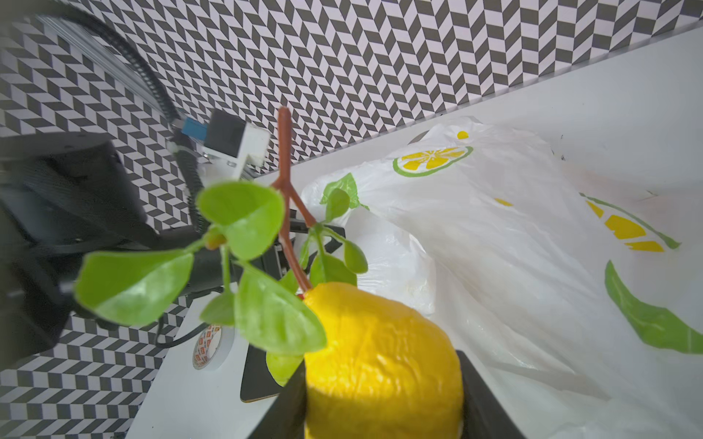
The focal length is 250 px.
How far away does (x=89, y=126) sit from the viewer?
1.886ft

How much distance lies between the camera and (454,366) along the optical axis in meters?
0.07

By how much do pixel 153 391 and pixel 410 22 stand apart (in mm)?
852

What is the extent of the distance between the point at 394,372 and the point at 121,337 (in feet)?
2.71

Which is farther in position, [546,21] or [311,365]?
[546,21]

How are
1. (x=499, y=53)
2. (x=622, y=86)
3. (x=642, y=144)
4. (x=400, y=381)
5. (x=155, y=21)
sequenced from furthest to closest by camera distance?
(x=155, y=21) > (x=499, y=53) > (x=622, y=86) > (x=642, y=144) > (x=400, y=381)

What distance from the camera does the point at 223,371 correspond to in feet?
1.48

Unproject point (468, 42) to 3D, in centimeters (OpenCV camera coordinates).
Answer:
(17.3, -29.4, 42.0)

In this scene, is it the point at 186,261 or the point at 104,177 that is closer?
the point at 186,261

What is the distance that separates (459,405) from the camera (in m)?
0.07

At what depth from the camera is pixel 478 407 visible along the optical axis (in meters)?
0.06

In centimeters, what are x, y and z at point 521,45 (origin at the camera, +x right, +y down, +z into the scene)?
(25.5, -28.2, 40.9)

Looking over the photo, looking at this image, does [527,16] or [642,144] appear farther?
[527,16]

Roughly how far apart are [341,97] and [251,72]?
203 mm

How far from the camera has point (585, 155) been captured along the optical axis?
0.33 m

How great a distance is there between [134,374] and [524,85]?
3.451 feet

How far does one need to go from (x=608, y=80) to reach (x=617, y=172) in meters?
0.16

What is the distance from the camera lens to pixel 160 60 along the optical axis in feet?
1.81

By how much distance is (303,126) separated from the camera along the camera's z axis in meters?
0.63

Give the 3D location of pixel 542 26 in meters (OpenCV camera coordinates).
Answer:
(0.273, -0.294, 0.385)

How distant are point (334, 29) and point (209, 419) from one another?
26.50 inches

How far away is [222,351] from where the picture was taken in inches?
18.44

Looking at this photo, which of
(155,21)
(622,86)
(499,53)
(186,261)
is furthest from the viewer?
(155,21)
